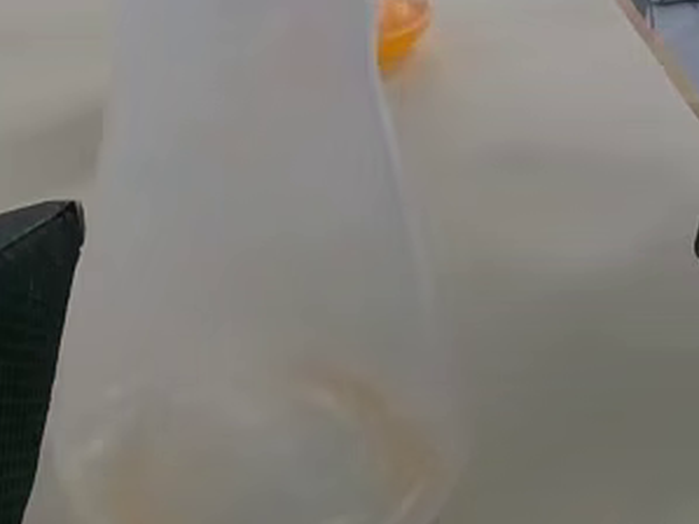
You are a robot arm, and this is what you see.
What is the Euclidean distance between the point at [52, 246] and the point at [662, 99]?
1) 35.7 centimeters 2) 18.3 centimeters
1)
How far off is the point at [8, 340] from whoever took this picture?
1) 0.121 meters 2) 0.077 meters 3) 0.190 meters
2)
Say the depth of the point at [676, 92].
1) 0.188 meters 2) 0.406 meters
2)
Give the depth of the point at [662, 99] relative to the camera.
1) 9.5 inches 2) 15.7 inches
2)
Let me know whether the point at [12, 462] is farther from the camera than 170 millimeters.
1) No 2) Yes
1)
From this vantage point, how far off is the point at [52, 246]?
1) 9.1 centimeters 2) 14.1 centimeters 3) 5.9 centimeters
1)
